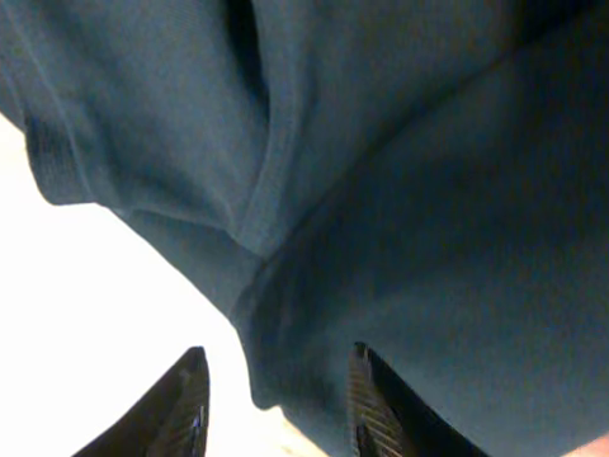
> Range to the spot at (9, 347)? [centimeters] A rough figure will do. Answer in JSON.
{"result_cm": 17}
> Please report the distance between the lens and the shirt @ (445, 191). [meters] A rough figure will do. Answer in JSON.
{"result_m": 0.15}
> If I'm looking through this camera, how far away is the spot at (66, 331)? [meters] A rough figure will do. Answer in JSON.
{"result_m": 0.17}
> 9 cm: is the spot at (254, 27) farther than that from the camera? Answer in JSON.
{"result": true}
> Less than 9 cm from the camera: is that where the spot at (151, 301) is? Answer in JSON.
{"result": false}
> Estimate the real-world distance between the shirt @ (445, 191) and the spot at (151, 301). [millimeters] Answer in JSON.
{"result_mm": 121}
